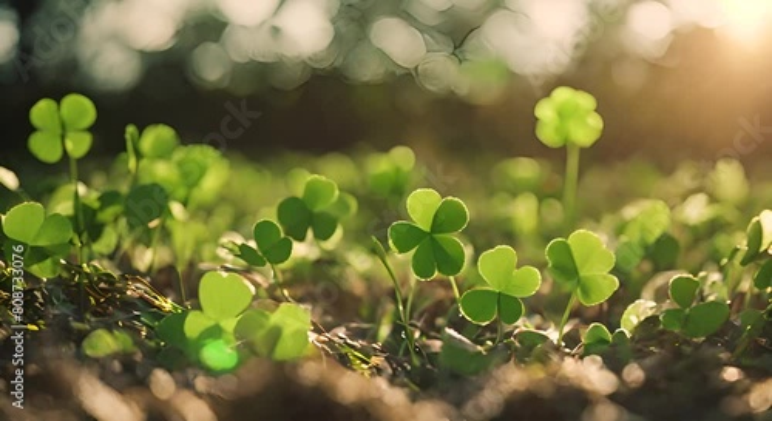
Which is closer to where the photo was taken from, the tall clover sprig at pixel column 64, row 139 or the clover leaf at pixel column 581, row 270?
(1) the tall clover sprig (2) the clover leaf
2
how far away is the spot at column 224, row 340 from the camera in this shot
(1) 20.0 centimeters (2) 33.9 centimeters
2
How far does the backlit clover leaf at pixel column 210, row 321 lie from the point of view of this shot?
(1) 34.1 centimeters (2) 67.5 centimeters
1
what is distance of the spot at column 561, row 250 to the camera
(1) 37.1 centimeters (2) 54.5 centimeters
1
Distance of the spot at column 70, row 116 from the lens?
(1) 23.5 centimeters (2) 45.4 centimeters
2
